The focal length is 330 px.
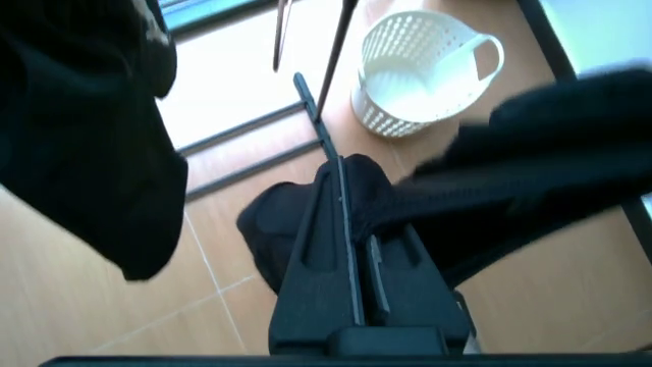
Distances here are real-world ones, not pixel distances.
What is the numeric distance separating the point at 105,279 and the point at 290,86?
984 mm

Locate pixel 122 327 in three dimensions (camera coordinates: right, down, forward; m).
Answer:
(-0.699, 0.506, 1.161)

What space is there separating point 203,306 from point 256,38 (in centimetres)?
105.1

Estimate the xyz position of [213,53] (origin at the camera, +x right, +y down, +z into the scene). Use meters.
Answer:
(-0.426, -0.517, 1.309)

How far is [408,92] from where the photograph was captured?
1328 mm

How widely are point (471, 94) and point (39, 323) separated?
164.7cm

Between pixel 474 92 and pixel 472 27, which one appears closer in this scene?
pixel 474 92

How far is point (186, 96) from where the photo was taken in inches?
50.28

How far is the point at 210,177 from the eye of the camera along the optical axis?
48.96 inches

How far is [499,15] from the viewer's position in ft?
4.753

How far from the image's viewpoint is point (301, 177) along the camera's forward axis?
127.2 centimetres

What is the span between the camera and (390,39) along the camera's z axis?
3.920 ft

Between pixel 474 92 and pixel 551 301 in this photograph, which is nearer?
pixel 474 92

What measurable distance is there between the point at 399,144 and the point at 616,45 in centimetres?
83.7

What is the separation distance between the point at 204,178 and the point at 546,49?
1543mm

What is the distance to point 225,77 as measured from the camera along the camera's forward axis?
1.299 m

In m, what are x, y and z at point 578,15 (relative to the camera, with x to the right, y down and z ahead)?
(0.986, -0.646, 1.254)

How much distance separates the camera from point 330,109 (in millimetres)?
1322

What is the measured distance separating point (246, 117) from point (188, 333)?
82.1 centimetres

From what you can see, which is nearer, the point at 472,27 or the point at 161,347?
the point at 161,347

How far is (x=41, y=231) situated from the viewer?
115.7 cm
